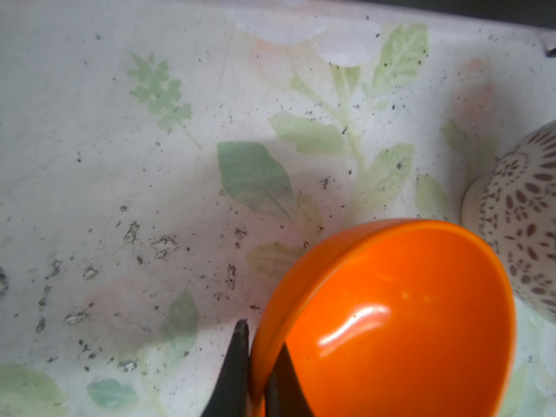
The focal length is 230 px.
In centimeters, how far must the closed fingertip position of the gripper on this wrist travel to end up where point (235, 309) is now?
3.3

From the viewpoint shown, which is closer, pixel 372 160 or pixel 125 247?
pixel 125 247

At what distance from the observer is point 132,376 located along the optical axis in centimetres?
11.0

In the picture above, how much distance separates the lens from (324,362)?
12.0 cm

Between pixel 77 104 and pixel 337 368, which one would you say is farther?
pixel 337 368

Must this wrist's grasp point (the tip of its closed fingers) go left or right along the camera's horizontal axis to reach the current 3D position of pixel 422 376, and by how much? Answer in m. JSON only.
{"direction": "right", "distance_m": 0.077}

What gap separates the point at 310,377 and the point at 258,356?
0.060 metres

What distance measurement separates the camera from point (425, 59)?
154 millimetres

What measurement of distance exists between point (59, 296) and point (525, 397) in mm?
330

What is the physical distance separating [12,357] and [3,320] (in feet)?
0.052

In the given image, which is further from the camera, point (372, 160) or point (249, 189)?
point (372, 160)

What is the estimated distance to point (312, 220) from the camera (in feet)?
0.446

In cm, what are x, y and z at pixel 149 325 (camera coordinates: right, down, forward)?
(-6.3, 5.4, 11.1)

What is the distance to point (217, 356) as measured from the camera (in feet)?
0.405

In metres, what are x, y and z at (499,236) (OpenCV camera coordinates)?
(0.113, 0.013, 0.131)

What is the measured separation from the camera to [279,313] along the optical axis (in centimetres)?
6.9

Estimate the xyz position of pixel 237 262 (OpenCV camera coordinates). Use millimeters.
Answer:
(-22, 27, 123)

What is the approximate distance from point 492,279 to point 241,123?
0.123m

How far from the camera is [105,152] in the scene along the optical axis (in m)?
0.099

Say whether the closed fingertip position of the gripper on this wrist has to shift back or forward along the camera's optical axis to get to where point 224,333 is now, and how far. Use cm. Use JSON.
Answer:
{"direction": "forward", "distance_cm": 2.9}

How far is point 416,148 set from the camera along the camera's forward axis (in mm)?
157

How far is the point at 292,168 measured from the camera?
0.129m

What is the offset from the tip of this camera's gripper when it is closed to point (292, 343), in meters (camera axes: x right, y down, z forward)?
(0.015, 0.009, 0.014)

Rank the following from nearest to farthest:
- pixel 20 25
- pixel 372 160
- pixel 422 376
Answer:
pixel 20 25 < pixel 422 376 < pixel 372 160

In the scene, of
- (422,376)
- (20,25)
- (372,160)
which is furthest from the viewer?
(372,160)

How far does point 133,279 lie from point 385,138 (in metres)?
0.158

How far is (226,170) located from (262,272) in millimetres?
55
